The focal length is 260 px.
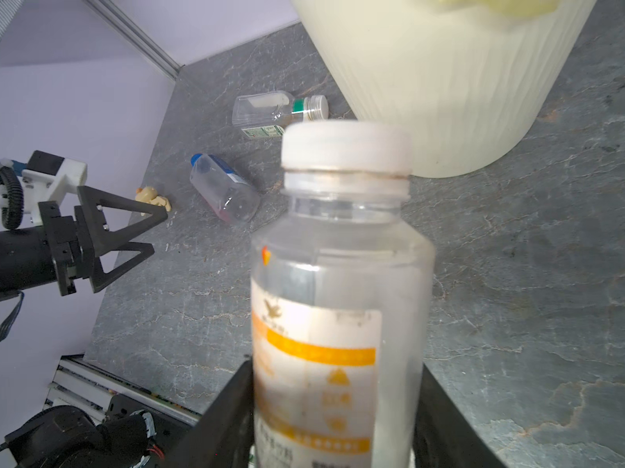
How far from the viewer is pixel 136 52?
0.704 metres

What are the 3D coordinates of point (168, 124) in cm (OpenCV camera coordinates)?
(-36.7, -26.6, 69.6)

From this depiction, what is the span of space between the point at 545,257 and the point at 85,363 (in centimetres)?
81.5

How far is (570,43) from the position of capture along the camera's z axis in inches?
7.21

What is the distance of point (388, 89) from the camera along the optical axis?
201mm

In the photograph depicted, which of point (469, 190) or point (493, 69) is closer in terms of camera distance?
point (493, 69)

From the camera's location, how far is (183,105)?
0.689 meters

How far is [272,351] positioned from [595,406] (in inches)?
12.36

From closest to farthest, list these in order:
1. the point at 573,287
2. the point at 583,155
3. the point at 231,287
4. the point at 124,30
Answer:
the point at 573,287
the point at 583,155
the point at 231,287
the point at 124,30

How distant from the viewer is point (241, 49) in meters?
0.634

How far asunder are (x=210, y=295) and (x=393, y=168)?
45.4 cm

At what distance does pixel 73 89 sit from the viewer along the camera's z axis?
1.982ft

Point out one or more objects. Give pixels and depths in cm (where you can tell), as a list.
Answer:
- bin (438, 101): 19.7 cm
- white-capped bottle (341, 250)

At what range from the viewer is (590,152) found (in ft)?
0.847

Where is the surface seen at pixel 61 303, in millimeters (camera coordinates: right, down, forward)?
(-522, 135, 595)

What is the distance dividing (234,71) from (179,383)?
23.98 inches

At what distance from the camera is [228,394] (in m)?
0.079

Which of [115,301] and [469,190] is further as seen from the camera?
[115,301]
